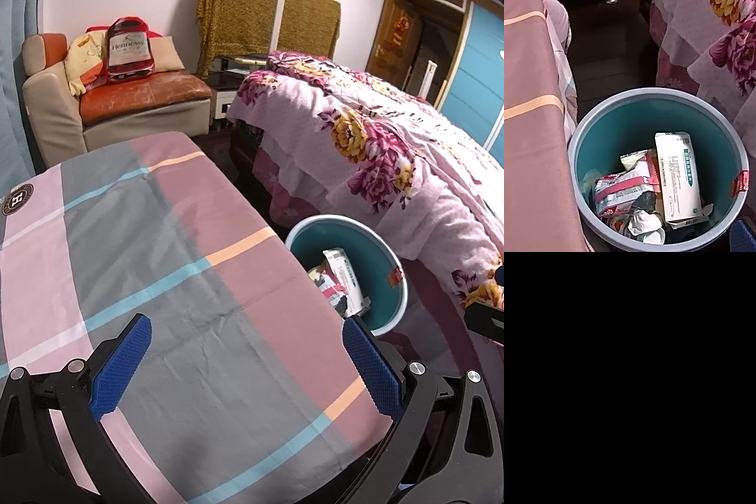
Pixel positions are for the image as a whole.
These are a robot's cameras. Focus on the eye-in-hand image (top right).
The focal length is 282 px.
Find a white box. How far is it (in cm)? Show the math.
Pixel: (676, 176)
Opposite edges: (666, 133), (690, 224)
Apparent size = √((690 − 666)² + (224 − 133)²) = 94 px
Physical size ≈ 14.3 cm
Distance from the camera = focal length × physical size ÷ apparent size = 282 × 14.3 ÷ 94 = 42.9 cm
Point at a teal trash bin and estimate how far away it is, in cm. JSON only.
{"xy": [729, 141], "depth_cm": 36.5}
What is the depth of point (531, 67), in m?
0.366
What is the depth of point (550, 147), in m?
0.300
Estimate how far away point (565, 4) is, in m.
1.270
